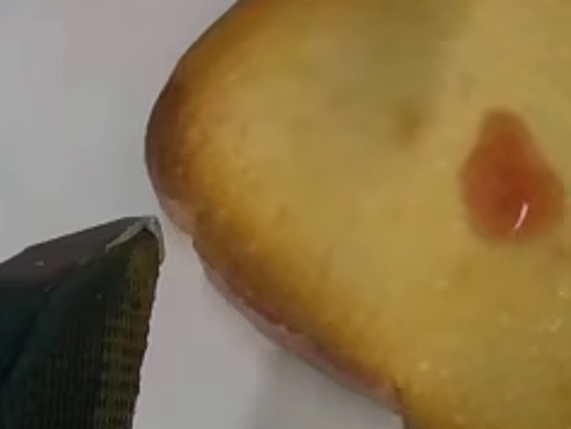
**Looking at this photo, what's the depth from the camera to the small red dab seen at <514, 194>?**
The depth is 6.6 in.

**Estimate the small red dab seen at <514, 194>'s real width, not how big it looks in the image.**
It measures about 0.6 in.

